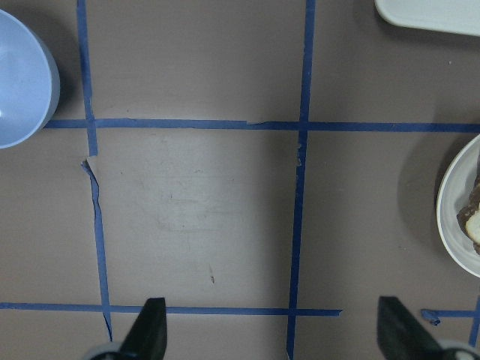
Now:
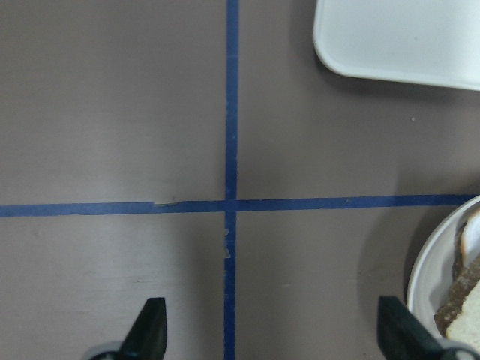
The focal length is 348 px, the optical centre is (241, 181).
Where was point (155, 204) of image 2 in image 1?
[247, 122]
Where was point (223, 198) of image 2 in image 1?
[298, 120]
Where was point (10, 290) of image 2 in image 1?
[142, 182]
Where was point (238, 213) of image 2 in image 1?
[308, 131]
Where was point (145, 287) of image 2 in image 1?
[238, 185]
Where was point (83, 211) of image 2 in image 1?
[196, 125]
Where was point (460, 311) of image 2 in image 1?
[477, 209]
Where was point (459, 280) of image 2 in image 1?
[478, 186]
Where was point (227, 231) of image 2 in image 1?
[300, 145]
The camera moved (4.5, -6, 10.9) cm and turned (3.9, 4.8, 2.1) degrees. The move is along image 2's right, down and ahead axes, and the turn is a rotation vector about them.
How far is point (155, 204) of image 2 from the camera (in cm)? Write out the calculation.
Match in image 1: (247, 122)
Lens distortion: small
Without the rotation = (247, 122) rotated by (-3.9, -4.8, -2.1) degrees = (216, 146)
Shift in x = 216 - 155 = 61 px
Pixels from centre = 216 - 241 = -25 px
Depth = (focal length × move right - pixels from centre × move ahead) / shift = (348 × 4.5 - (-25) × 10.9) / 61 = (1566 - (-272.5)) / 61 = 1838.5 / 61 = 30.1 cm
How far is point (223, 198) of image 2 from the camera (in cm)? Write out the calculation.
Match in image 1: (298, 120)
Lens distortion: small
Without the rotation = (298, 120) rotated by (-3.9, -4.8, -2.1) degrees = (266, 143)
Shift in y = 143 - 198 = -55 px
Pixels from centre = 143 - 181 = -38 px
Depth = (focal length × move down - pixels from centre × move ahead) / shift = (348 × (-6) - (-38) × 10.9) / (-55) = (-2088 - (-414.2)) / (-55) = -1673.8 / (-55) = 30.4 cm
